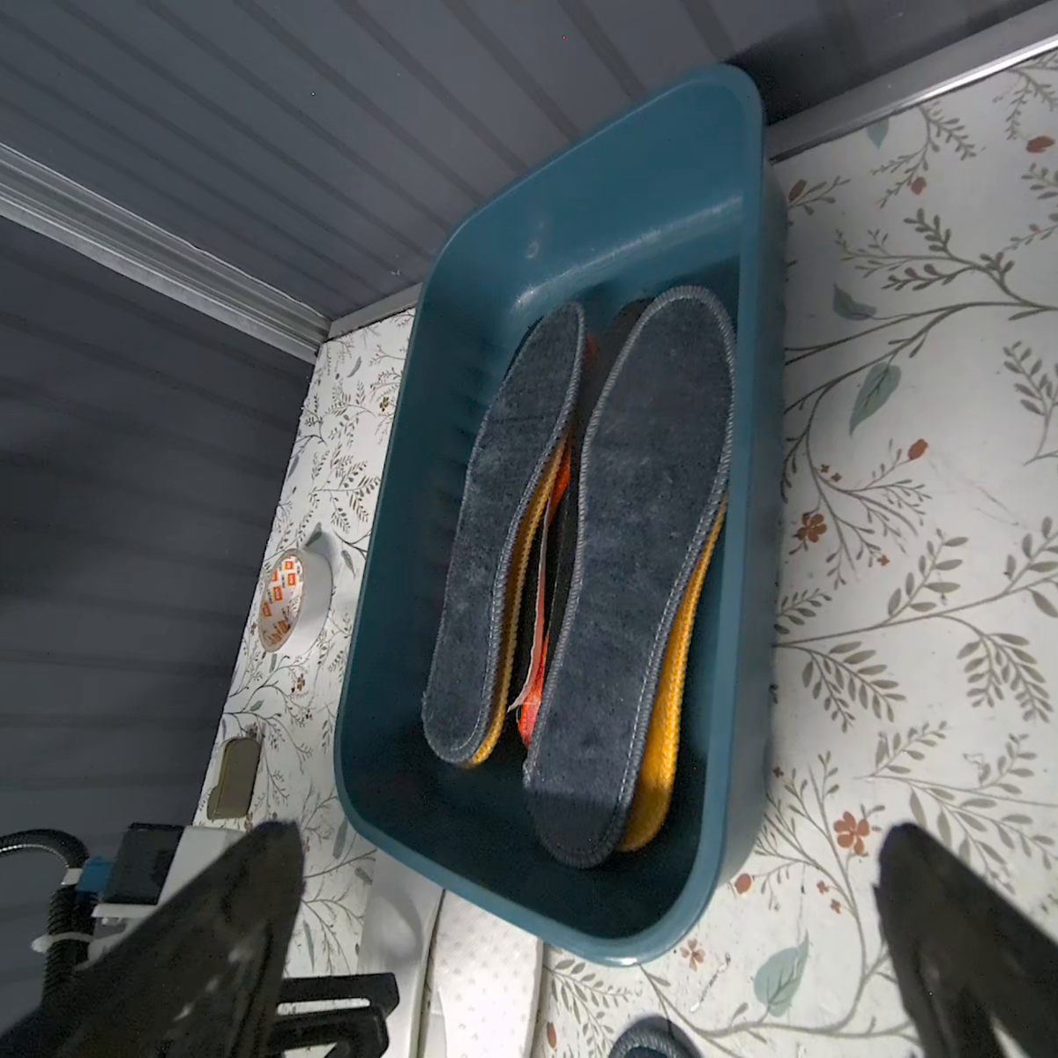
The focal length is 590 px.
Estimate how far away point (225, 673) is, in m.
0.699
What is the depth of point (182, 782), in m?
0.670
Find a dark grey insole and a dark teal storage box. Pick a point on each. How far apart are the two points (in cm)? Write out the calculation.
Dark grey insole: at (658, 438), depth: about 28.4 cm
Dark teal storage box: at (651, 207), depth: about 33.6 cm
Gap across the image: about 12.9 cm
Depth gap = 33.6 - 28.4 = 5.2 cm
Straight-line distance = sqrt(gap across the image^2 + depth gap^2) = sqrt(12.9^2 + 5.2^2) = 13.9 cm
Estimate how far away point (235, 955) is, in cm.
8.0
